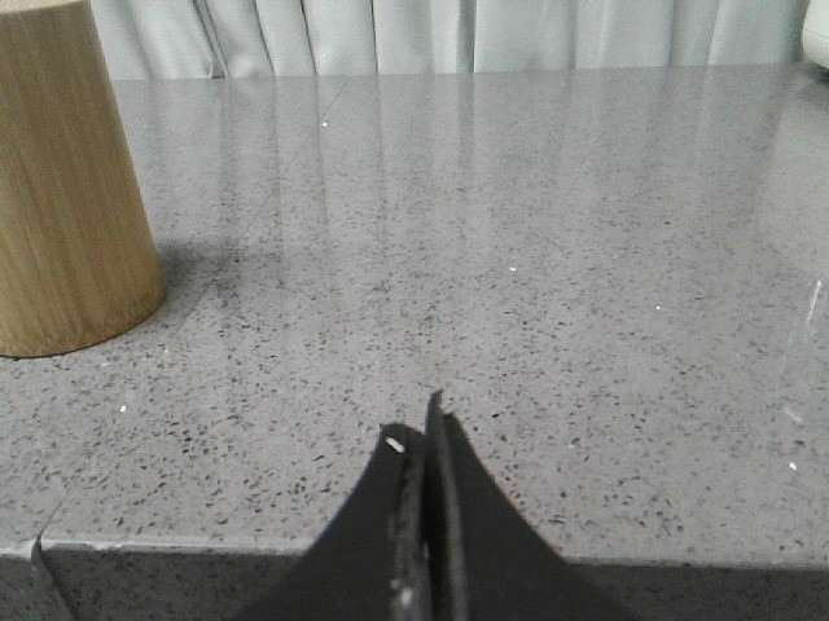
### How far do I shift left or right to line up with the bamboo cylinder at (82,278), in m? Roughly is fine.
left by 0.13m

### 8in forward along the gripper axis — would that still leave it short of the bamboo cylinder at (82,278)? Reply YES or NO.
NO

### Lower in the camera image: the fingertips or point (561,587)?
point (561,587)

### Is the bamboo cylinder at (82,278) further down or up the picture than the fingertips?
up

